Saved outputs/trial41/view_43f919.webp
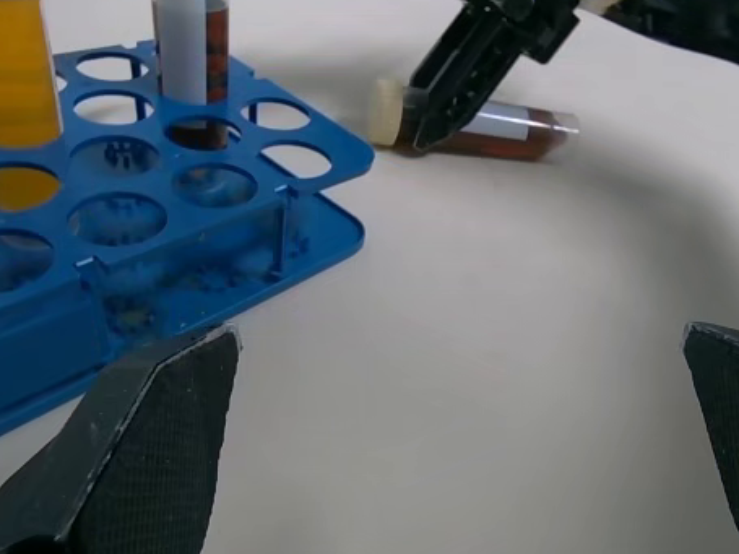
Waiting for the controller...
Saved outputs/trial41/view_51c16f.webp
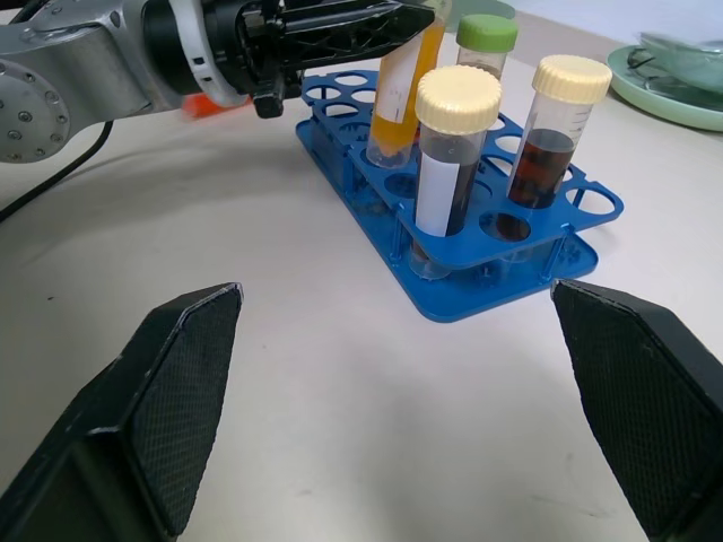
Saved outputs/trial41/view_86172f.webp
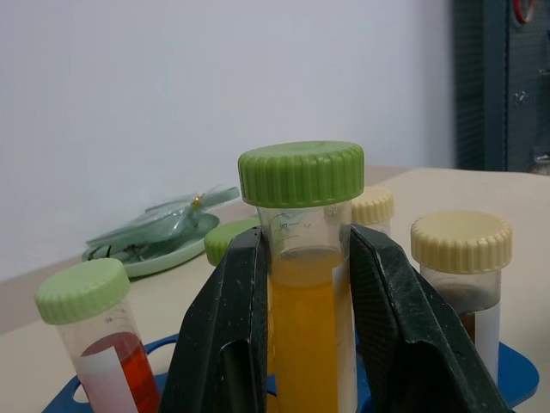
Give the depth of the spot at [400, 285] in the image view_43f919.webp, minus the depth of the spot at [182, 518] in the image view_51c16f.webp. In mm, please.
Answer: 188
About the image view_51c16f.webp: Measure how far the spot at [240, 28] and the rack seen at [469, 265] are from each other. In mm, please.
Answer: 161
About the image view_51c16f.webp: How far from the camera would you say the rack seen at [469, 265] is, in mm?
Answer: 226
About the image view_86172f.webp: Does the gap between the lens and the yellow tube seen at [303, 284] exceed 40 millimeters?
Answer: Yes.
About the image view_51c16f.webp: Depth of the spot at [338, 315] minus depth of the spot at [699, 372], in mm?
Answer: 188
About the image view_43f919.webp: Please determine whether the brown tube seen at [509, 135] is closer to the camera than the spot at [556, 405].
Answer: No.
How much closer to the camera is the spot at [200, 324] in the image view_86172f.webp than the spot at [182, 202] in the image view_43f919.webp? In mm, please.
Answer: 146
